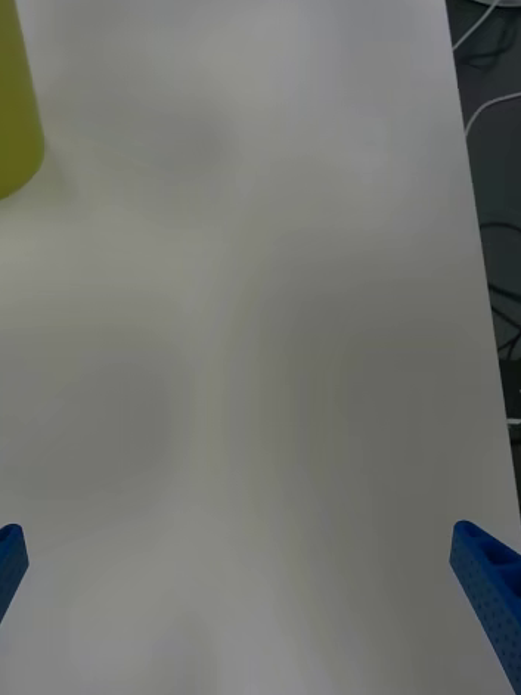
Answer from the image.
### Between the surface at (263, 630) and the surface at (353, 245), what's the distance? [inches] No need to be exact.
13 inches

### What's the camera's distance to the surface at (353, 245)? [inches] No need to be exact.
21 inches

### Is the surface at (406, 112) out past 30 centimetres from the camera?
yes

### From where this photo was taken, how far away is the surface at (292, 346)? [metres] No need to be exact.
0.48 metres

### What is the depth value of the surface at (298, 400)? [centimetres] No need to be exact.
45 centimetres

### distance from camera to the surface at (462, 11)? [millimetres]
2215 millimetres

